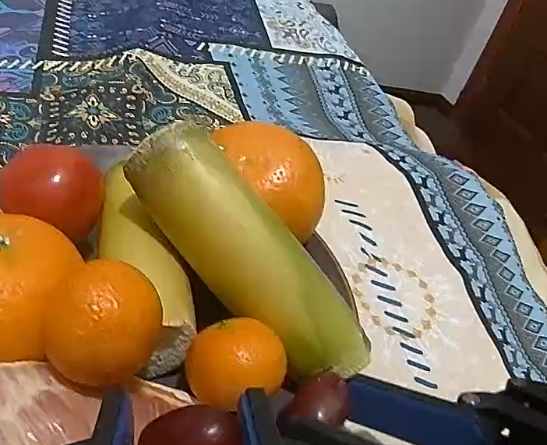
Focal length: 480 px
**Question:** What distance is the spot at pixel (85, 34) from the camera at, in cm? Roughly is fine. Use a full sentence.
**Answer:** Along the camera's viewing axis, the spot at pixel (85, 34) is 38 centimeters out.

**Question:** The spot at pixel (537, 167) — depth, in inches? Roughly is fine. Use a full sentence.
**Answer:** The spot at pixel (537, 167) appears at a camera distance of 70 inches.

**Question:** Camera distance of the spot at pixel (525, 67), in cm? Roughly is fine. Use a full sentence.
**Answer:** Relative to the camera, the spot at pixel (525, 67) sits at a depth of 179 centimeters.

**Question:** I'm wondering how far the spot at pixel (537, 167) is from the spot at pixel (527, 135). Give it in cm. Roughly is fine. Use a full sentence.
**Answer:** Going straight from the spot at pixel (527, 135) to the spot at pixel (537, 167) covers 14 centimeters.

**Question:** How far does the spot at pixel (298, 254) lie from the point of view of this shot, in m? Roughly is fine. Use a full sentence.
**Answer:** Relative to the camera, the spot at pixel (298, 254) sits at a depth of 0.18 meters.

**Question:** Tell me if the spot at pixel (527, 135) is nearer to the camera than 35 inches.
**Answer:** No.

